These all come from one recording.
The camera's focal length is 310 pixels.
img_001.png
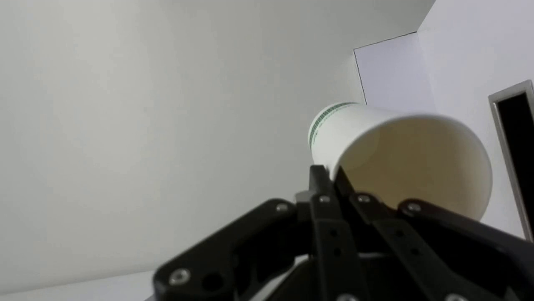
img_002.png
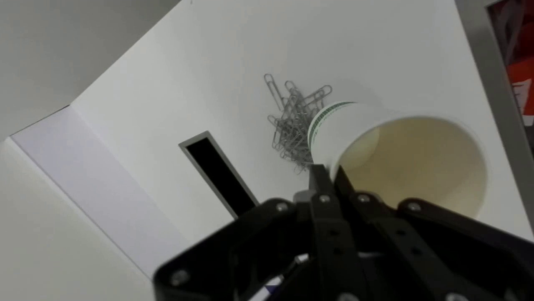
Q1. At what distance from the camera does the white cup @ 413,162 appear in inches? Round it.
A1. 8 in

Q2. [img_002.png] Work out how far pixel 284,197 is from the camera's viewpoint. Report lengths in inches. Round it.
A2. 18 in

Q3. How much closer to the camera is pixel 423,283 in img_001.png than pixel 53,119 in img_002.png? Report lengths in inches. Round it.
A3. 16 in

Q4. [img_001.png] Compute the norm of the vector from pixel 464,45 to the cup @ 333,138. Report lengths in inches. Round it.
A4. 10 in

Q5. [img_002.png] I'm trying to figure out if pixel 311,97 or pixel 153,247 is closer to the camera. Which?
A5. pixel 311,97

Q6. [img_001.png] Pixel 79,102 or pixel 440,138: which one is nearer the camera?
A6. pixel 440,138

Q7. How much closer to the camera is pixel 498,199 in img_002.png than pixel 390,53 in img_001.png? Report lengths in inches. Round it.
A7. 5 in

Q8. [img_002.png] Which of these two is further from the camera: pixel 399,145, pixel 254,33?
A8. pixel 254,33

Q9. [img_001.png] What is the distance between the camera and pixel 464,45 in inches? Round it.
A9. 13 in

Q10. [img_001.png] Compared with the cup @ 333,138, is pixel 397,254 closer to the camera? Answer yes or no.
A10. yes

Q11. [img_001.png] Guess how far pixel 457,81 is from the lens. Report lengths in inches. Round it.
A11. 15 in

